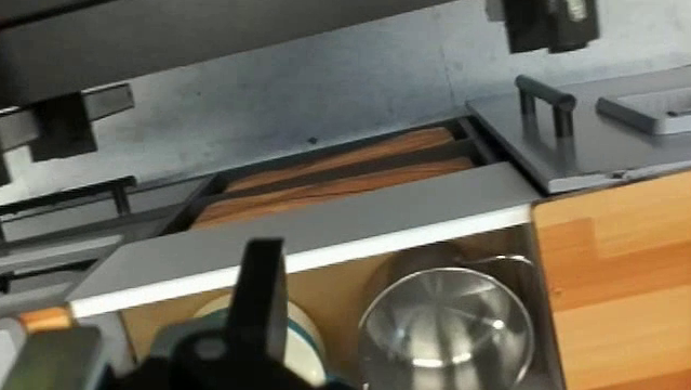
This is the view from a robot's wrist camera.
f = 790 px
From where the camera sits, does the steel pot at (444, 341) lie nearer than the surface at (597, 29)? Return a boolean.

false

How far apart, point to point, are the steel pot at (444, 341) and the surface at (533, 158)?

16.6 centimetres

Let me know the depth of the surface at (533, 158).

64.8 centimetres

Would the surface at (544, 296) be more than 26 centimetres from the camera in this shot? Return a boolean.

true

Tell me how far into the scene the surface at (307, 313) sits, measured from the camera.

63.8 centimetres

